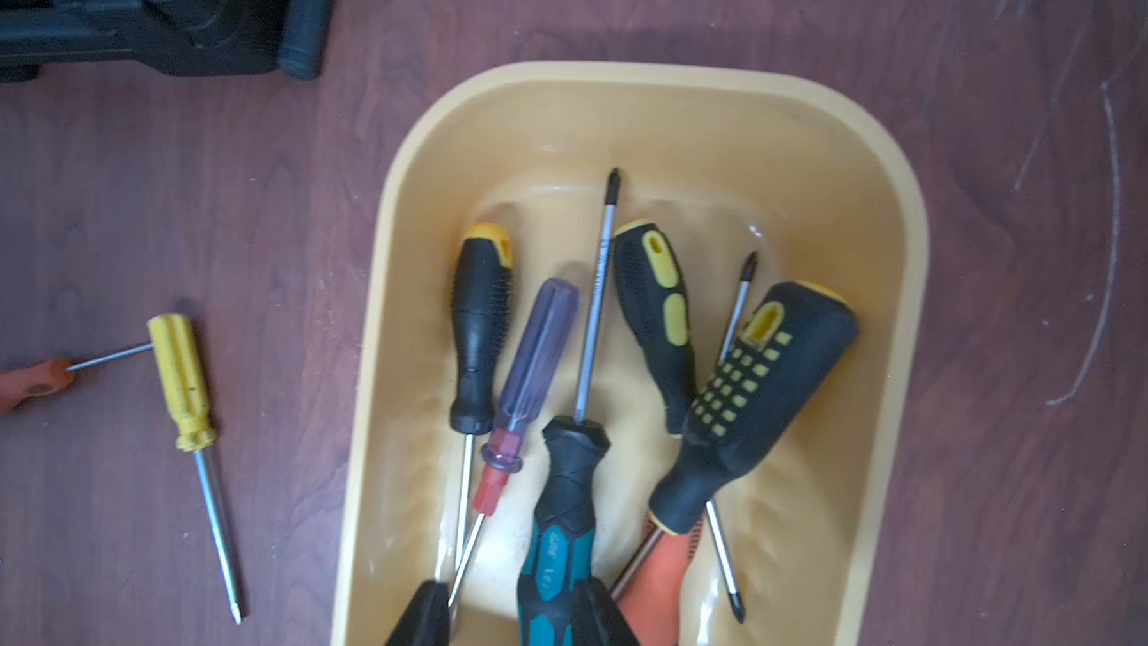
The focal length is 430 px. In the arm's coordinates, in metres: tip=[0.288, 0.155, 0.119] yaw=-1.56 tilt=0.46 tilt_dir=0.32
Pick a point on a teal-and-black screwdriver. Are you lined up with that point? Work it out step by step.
Teal-and-black screwdriver: pixel (561, 517)
Going straight down, the gripper lands at: (546, 485)
Offset right in the picture ≈ 0.007 m
Offset up in the picture ≈ -0.010 m
Picture right, in the arm's axes = (cos(yaw), sin(yaw)) = (cos(-1.56), sin(-1.56)) = (0.011, -1.000)
Picture up, in the arm's axes = (-sin(yaw), cos(yaw)) = (1.000, 0.011)
Move = offset right × picture right + offset up × picture up = 0.007 × (0.011, -1.000) + (-0.010) × (1.000, 0.011) = (-0.010, -0.007) m
New position = tip + move = (0.288, 0.155) + (-0.010, -0.007) = (0.278, 0.148) m
Length of the move = √((-0.010)² + (-0.007)²) = 0.012 m
Lined up (within 0.02 m)? 0.012 < 0.02, so yes
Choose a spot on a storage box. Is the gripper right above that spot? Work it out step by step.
Storage box: pixel (380, 357)
Going straight down, the gripper lands at: (546, 485)
Offset right in the picture ≈ -0.055 m
Offset up in the picture ≈ 0.050 m
Picture right, in the arm's axes = (cos(yaw), sin(yaw)) = (cos(-1.56), sin(-1.56)) = (0.011, -1.000)
Picture up, in the arm's axes = (-sin(yaw), cos(yaw)) = (1.000, 0.011)
Move = offset right × picture right + offset up × picture up = -0.055 × (0.011, -1.000) + 0.050 × (1.000, 0.011) = (0.049, 0.056) m
New position = tip + move = (0.288, 0.155) + (0.049, 0.056) = (0.337, 0.211) m
Length of the move = √(0.049² + 0.056²) = 0.074 m
Lined up (within 0.02 m)? 0.074 ≥ 0.02, so no
